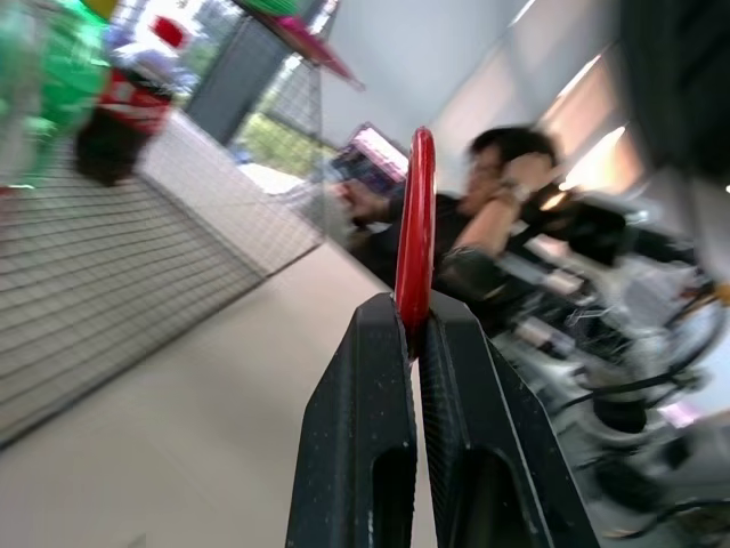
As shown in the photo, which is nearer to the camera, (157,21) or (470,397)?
(470,397)

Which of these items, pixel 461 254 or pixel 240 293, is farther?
pixel 240 293

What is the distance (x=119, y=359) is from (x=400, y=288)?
0.235 m

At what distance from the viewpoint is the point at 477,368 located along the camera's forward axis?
68 mm

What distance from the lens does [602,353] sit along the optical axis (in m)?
0.336

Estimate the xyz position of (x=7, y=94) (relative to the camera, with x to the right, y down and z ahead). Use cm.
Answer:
(-12.1, -6.2, 15.0)

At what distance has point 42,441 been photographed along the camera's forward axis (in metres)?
0.198

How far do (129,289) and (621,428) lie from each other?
422 mm

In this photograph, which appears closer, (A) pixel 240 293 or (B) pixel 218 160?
(A) pixel 240 293

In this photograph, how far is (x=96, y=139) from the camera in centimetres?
38.8

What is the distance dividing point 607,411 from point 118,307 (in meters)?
0.399

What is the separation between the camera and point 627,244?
0.260 m

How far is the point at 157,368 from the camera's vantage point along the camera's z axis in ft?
0.909

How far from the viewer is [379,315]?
8.1 centimetres

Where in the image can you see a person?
(491,217)

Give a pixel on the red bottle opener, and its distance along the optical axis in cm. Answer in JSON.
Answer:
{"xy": [415, 217], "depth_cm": 8.4}

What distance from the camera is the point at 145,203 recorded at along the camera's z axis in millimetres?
430

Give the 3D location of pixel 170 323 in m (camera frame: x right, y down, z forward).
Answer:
(-0.137, 0.034, 0.316)

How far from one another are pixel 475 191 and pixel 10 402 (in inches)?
36.23
